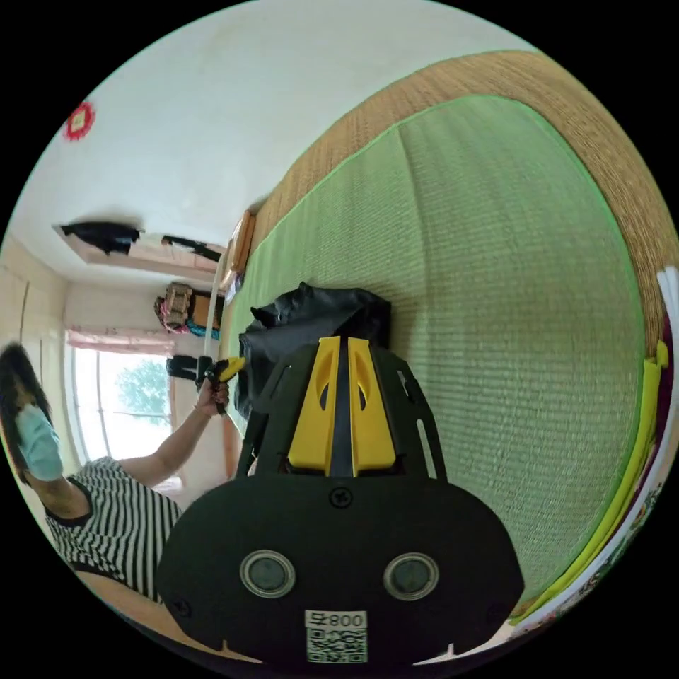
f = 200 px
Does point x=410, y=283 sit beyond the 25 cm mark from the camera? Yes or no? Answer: Yes.
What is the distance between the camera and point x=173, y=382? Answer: Somewhere near 328.4 cm.
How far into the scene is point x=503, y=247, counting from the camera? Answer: Roughly 20.1 cm from the viewpoint.
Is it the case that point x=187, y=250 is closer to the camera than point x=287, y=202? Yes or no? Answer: No.
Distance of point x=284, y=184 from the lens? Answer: I'd say 85.2 cm.
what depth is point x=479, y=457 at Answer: Its depth is about 21.3 cm.
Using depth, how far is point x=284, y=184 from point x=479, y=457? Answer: I'd say 130.7 cm.
